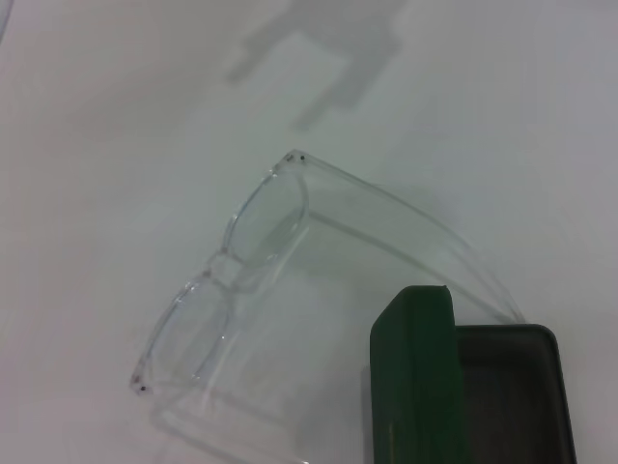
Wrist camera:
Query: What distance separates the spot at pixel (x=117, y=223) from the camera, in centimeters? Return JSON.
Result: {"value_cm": 44.9}
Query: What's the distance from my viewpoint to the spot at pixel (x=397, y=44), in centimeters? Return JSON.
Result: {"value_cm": 44.8}
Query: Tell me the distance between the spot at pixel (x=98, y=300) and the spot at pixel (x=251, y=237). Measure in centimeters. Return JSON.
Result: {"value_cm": 11.9}
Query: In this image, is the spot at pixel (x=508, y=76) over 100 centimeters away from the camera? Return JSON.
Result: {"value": false}
